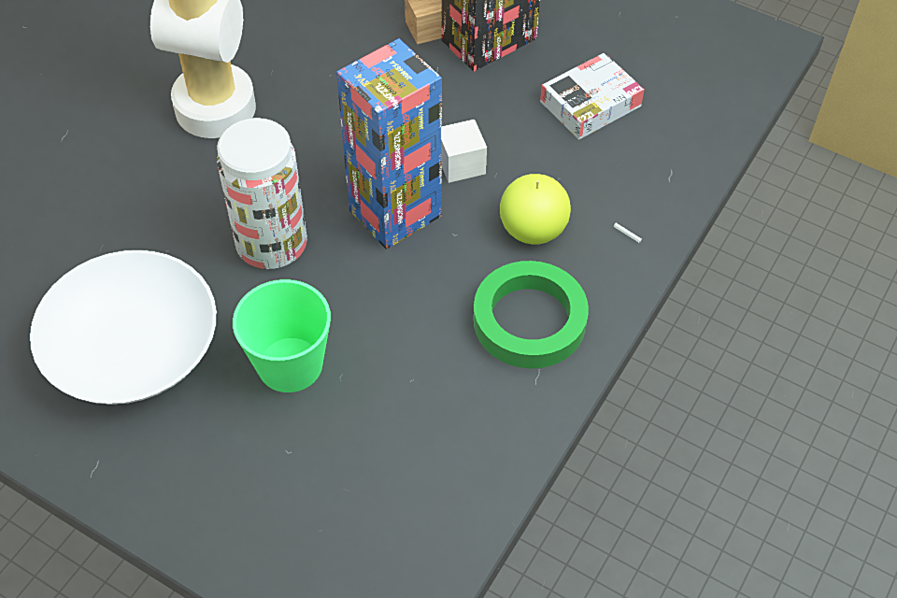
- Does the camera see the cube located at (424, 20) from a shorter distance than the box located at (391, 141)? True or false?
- false
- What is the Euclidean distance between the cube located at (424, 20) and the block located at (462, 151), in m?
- 0.21 m
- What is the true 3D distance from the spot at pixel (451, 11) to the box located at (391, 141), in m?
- 0.30 m
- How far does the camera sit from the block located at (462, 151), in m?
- 1.27 m
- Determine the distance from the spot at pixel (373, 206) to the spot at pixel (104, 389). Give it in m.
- 0.31 m
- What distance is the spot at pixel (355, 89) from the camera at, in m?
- 1.10 m
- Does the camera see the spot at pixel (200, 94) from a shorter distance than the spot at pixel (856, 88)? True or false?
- true
